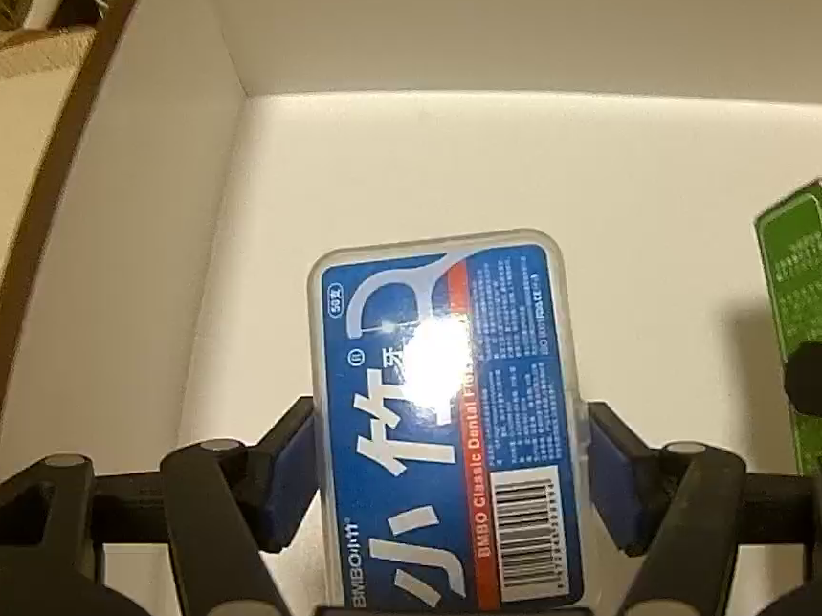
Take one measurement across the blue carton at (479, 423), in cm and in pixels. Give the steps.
True span ≈ 5.1 cm
Endpoints: (321, 434), (581, 416)
Span in the image = √((581 - 321)² + (434 - 416)²) = 261 px
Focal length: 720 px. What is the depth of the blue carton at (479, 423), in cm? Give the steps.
Distance = focal length · true span / span in the image = 720 · 5.1 / 261 = 14.1 cm
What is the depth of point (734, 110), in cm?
30.6
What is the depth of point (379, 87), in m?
0.312
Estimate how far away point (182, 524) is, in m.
0.077
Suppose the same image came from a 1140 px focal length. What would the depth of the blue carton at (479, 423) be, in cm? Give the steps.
Distance = focal length · true span / span in the image = 1140 · 5.1 / 261 = 22.3 cm
